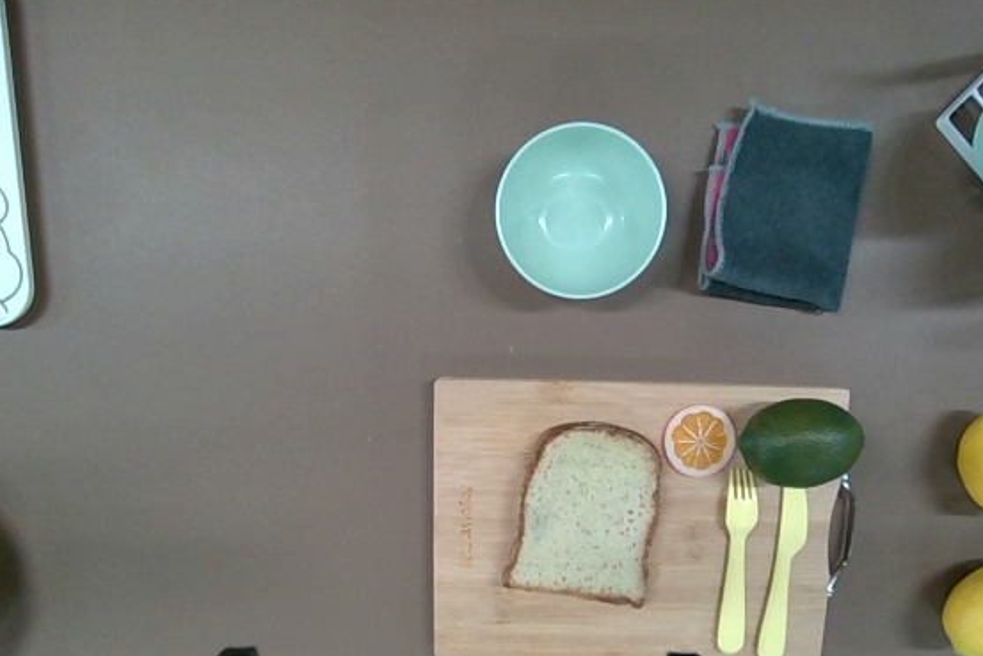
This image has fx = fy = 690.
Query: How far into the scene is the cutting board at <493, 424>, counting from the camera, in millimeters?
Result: 544
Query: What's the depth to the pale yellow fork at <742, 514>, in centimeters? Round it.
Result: 55
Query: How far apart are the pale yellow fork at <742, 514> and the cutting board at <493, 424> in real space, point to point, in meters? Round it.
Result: 0.21
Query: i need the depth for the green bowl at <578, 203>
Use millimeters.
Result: 516
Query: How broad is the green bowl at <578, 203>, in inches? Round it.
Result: 5
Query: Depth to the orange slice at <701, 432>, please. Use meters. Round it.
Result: 0.54
